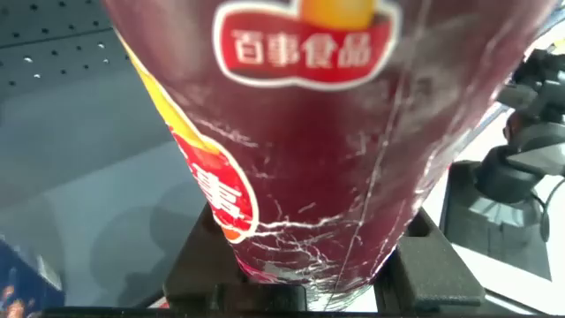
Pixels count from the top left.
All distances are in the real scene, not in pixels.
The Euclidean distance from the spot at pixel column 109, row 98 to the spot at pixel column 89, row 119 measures 3.7 centimetres.
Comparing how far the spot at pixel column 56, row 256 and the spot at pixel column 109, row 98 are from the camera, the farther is the spot at pixel column 109, row 98.
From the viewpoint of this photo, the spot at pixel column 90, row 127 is 29.3 centimetres away.
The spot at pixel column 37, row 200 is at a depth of 23.5 centimetres.
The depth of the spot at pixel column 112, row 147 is 28.3 centimetres.
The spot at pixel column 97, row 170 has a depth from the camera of 26.4 centimetres.
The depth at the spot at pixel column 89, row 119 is 29.9 centimetres.
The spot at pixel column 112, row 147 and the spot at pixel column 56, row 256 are 11.1 centimetres apart.
